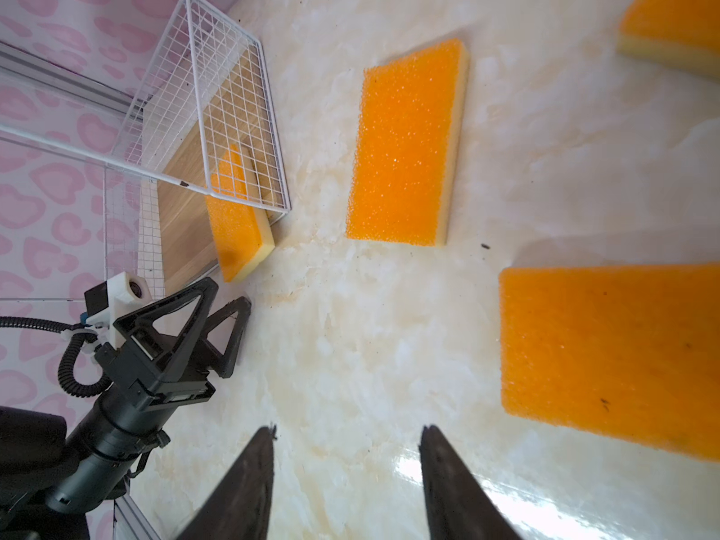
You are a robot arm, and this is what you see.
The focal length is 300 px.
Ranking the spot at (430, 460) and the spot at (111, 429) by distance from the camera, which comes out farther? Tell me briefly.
The spot at (111, 429) is more distant.
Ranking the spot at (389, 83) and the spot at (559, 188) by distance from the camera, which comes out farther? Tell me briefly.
The spot at (389, 83) is more distant.
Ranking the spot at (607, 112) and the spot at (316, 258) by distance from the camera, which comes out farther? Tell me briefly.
The spot at (316, 258) is more distant.
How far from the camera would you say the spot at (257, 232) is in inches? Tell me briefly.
Estimated at 11.0 in.
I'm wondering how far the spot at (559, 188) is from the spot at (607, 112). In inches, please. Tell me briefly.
Around 1.5 in, point to point.
